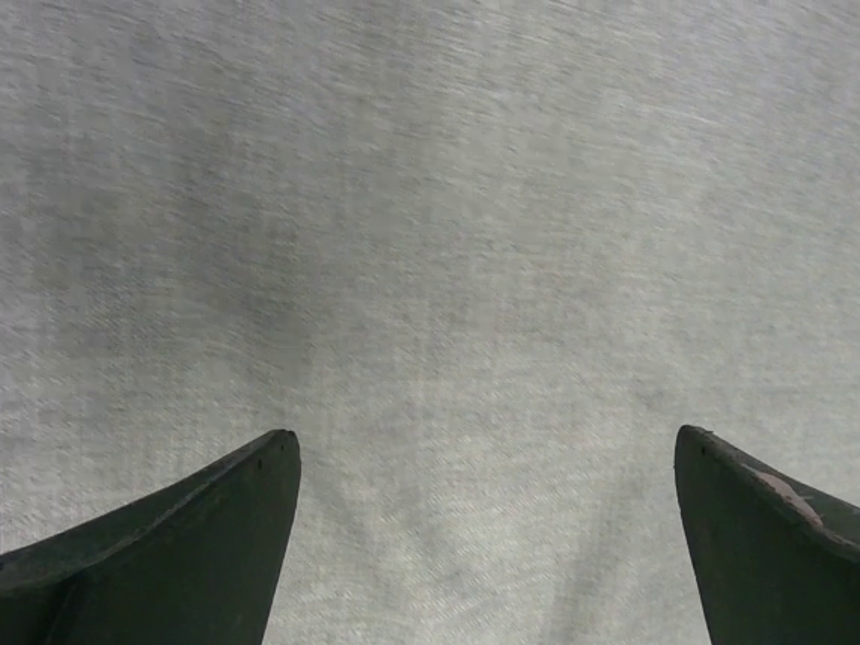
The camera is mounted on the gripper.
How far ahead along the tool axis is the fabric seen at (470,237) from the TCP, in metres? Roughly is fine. The forward distance from the fingertips along the approach axis to the fabric seen at (470,237) is 0.07 metres.
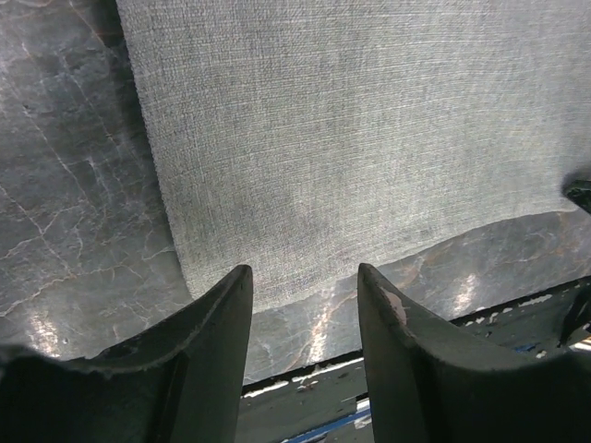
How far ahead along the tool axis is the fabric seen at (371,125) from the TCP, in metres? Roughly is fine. The forward distance from the fingertips along the approach axis to the fabric seen at (371,125) is 0.06 metres.
